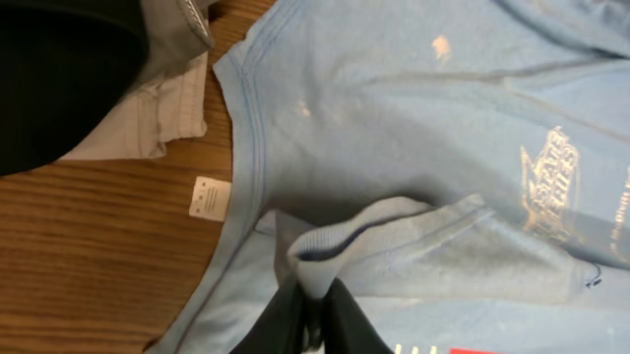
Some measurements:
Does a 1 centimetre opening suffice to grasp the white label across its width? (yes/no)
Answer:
No
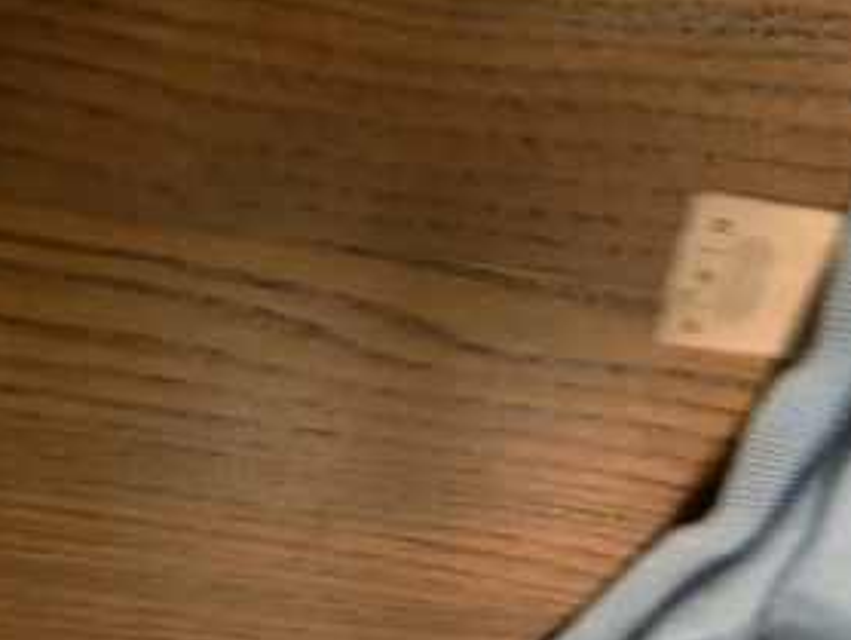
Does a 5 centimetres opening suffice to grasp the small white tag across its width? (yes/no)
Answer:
Yes
